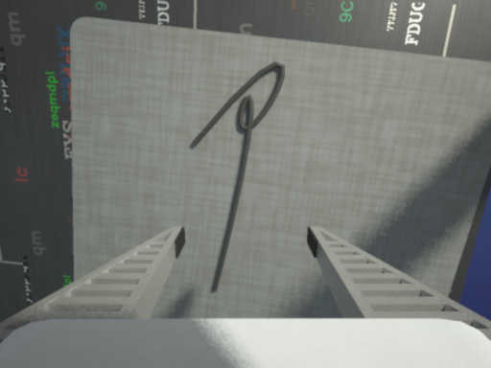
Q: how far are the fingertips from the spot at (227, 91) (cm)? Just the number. 12.6
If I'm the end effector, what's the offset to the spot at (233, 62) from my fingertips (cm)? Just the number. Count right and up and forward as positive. -0.9, 9.1, 10.4
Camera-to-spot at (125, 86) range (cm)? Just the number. 22.3
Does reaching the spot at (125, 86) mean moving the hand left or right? left
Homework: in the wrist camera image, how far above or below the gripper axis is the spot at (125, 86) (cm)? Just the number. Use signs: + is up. 7.5
